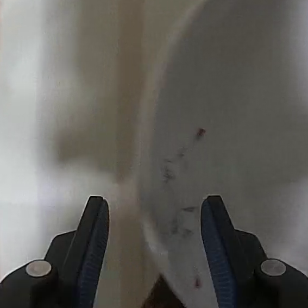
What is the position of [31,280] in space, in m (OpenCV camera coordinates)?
(-0.029, 0.031, 0.072)

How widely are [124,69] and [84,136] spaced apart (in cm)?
3.9

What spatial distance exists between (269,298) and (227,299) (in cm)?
1.1

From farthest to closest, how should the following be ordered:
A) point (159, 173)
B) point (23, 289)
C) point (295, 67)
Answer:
point (295, 67) → point (159, 173) → point (23, 289)

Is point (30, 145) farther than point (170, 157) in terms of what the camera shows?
Yes

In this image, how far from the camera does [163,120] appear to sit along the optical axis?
127 millimetres

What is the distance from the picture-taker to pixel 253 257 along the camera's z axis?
84 millimetres

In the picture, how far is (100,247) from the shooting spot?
0.099 m

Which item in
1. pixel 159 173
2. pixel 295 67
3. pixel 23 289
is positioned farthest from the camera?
pixel 295 67

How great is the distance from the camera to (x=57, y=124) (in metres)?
0.161

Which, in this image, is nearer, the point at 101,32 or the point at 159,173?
the point at 159,173

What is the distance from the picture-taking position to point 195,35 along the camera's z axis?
0.405ft

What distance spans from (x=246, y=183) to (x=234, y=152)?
0.058 feet

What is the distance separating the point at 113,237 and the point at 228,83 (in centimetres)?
9.3

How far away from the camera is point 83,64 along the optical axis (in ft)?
0.524

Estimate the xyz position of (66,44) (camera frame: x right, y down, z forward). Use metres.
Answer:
(-0.045, -0.055, 0.159)

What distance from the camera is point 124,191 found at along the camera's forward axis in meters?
0.162

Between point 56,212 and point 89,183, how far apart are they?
0.92 inches

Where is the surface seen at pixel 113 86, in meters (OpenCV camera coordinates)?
(-0.020, -0.033, 0.161)

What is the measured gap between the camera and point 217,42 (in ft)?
0.428

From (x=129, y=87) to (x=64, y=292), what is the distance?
110mm

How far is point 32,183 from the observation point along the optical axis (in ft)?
0.529
